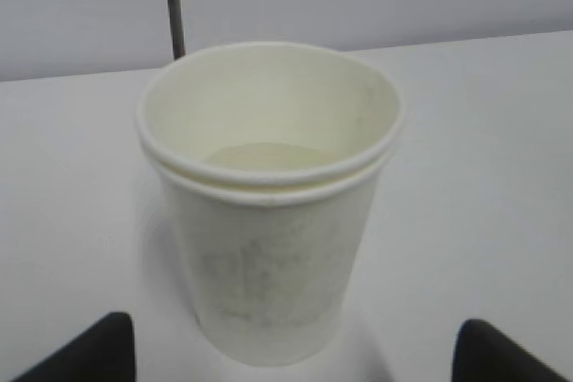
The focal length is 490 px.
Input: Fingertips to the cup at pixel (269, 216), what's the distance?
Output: 3.4 centimetres
